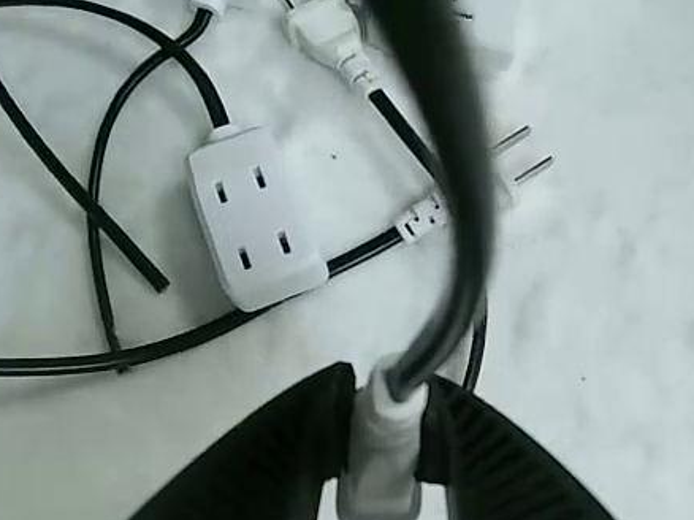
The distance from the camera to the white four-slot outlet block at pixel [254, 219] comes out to 0.213 m.
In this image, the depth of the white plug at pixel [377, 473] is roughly 0.125 m.
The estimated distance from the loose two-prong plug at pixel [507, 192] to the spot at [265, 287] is 0.079 m.
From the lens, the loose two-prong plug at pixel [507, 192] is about 0.219 m away.
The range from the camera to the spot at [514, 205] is 0.225 m.
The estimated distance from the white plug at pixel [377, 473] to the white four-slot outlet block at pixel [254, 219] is 0.105 m.
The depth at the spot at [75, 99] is 0.253 m.
